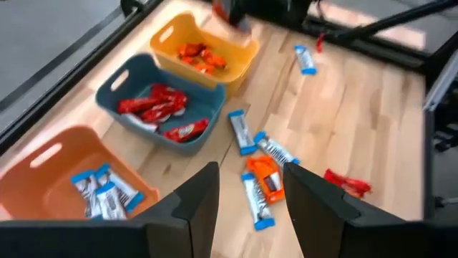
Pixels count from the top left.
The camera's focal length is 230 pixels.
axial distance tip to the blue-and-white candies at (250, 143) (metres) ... 0.311
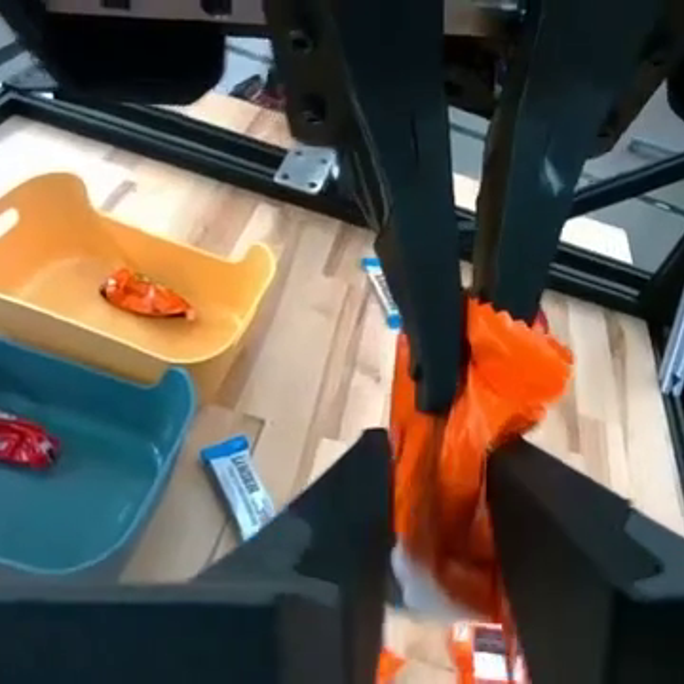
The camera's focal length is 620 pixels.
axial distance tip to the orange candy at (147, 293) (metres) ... 0.381
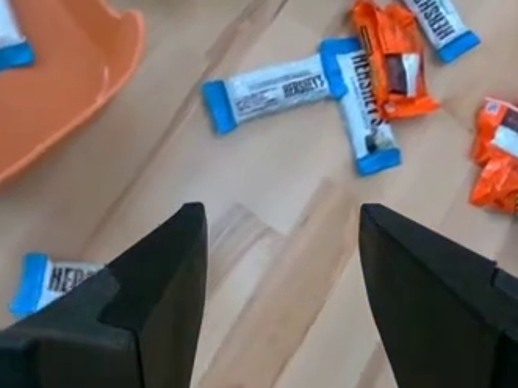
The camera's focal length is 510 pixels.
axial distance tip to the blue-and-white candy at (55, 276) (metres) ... 0.141
